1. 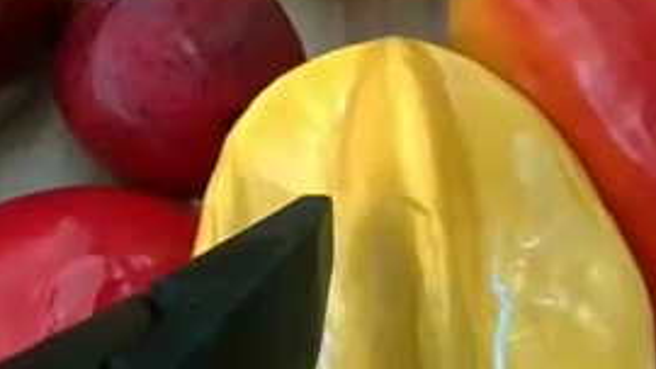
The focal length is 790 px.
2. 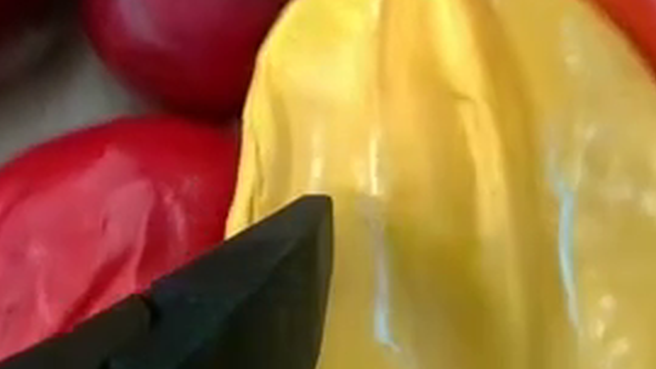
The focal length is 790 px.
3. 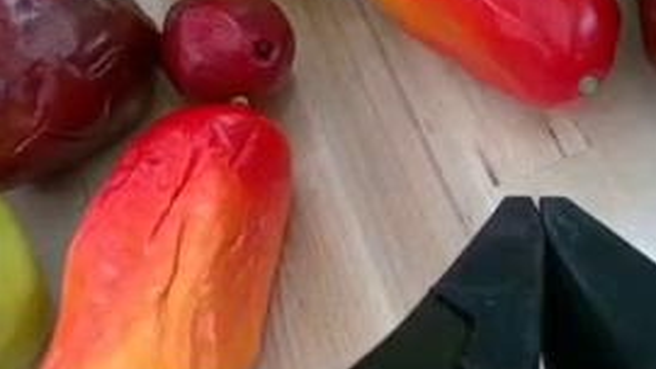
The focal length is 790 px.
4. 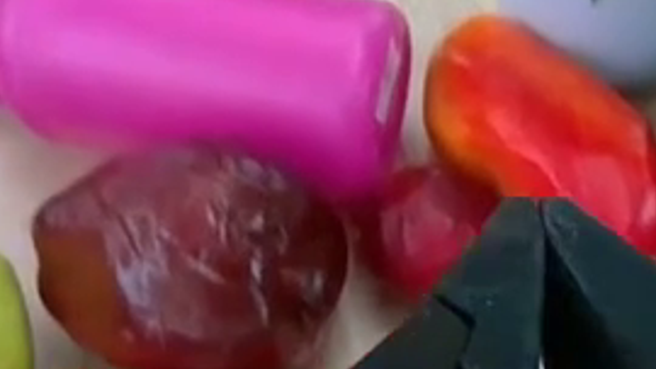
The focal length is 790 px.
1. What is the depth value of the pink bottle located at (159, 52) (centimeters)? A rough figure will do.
27 centimeters
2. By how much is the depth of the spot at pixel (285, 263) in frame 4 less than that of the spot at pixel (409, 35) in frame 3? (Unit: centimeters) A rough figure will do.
6 centimeters
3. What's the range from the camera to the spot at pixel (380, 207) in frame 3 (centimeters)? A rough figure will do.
28 centimeters
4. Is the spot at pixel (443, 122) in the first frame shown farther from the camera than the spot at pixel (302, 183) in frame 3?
No
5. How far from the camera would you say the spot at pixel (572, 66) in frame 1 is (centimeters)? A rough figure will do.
13 centimeters
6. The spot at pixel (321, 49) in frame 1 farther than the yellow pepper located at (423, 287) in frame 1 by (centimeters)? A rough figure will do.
7 centimeters
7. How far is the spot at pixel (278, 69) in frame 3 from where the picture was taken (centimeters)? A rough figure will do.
28 centimeters
